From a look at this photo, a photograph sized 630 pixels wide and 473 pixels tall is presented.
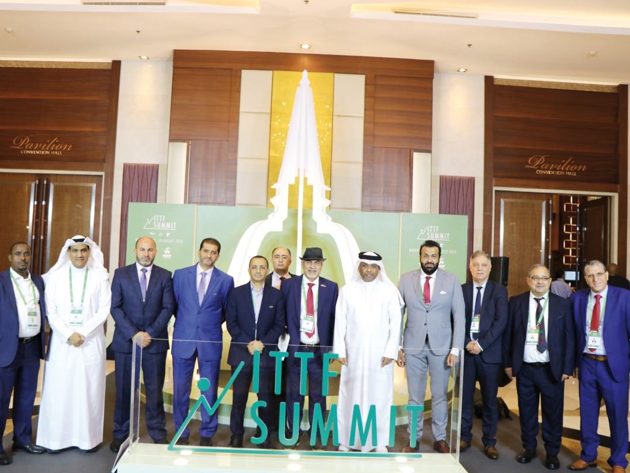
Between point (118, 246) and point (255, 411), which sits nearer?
point (255, 411)

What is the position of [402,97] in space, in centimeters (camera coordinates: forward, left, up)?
(797, -126, 198)

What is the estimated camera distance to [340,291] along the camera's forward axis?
3912mm

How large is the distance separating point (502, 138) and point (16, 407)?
7.25 metres

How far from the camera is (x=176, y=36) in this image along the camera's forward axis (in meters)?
7.31

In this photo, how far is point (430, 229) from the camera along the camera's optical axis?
685 centimetres

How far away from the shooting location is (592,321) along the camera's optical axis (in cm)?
390

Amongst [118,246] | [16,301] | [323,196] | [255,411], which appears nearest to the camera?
[255,411]

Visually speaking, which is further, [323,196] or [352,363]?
[323,196]

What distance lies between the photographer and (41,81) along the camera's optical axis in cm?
826

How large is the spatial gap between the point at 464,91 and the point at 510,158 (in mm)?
1232

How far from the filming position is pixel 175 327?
4.14 metres

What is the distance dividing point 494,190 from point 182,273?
230 inches

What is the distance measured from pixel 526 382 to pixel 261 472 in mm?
2102

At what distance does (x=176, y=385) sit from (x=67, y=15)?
5.49 meters

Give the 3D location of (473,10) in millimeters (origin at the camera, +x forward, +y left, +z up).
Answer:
(7099, -2014, 2869)

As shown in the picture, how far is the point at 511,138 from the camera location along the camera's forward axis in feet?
27.7

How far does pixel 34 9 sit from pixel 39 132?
7.25 ft

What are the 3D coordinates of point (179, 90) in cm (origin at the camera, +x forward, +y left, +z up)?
(788, 192, 208)

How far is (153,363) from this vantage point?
10.1 ft

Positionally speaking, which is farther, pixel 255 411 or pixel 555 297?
pixel 555 297

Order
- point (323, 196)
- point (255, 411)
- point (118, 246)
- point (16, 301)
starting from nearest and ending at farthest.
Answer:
1. point (255, 411)
2. point (16, 301)
3. point (323, 196)
4. point (118, 246)

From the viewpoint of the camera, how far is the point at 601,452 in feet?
14.0
